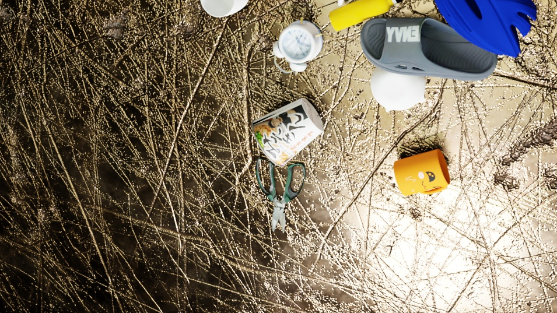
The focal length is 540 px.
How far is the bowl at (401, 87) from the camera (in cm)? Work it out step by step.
Endpoints: (370, 88), (425, 88)
Physical span ~ 11.3 cm
Span in the image = 425 - 370 = 55 px
Distance from the camera = focal length * physical span / span in the image = 540 * 11.3 / 55 = 110.9 cm
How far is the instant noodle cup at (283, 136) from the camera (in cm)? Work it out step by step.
Endpoints: (259, 146), (319, 116)
Physical span ~ 14.9 cm
Span in the image = sqrt((319 - 259)**2 + (146 - 116)**2) = 67 px
Distance from the camera = focal length * physical span / span in the image = 540 * 14.9 / 67 = 120.1 cm
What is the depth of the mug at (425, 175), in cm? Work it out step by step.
Endpoints: (395, 180), (447, 167)
Physical span ~ 11.3 cm
Span in the image = sqrt((447 - 395)**2 + (180 - 167)**2) = 54 px
Distance from the camera = focal length * physical span / span in the image = 540 * 11.3 / 54 = 113.0 cm
